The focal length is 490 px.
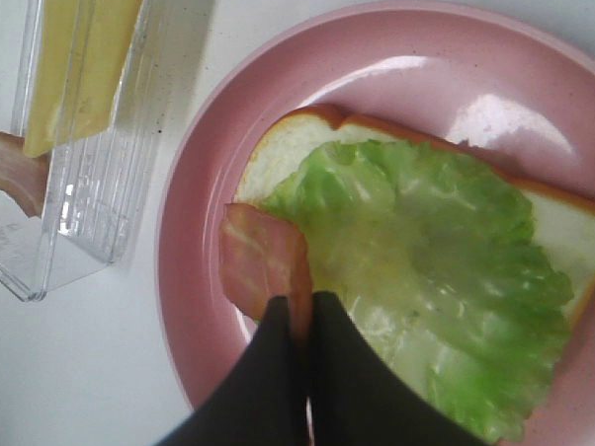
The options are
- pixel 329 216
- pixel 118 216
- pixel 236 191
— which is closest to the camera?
pixel 329 216

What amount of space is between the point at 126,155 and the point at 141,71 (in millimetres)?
47

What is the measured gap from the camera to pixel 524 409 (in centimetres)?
15.7

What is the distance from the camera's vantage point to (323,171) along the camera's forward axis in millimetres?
182

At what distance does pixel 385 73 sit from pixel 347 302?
0.088m

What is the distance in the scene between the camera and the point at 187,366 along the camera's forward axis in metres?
0.227

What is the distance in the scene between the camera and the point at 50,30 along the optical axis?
0.627ft

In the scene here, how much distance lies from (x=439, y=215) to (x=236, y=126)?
10.0 cm

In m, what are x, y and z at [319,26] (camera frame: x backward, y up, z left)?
(-0.181, 0.073, -0.008)

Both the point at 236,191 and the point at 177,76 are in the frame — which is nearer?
the point at 236,191

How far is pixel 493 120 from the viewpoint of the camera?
0.172 metres

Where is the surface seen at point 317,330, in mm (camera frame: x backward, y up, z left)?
(-100, -21, -4)

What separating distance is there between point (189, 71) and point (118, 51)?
1.51 inches

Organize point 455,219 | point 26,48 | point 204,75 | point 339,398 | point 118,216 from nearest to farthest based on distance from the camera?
point 339,398 → point 455,219 → point 204,75 → point 118,216 → point 26,48

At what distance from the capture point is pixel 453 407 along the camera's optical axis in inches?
6.51

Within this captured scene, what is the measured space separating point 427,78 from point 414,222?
2.22 inches

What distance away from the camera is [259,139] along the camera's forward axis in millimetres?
215

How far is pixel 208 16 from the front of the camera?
23.6 centimetres

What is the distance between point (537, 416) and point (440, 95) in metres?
0.119

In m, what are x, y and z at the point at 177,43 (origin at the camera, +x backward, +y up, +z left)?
(-0.248, 0.091, 0.061)

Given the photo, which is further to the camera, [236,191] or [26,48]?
[26,48]

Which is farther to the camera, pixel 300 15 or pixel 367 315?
pixel 300 15

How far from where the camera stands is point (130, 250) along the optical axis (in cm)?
28.6
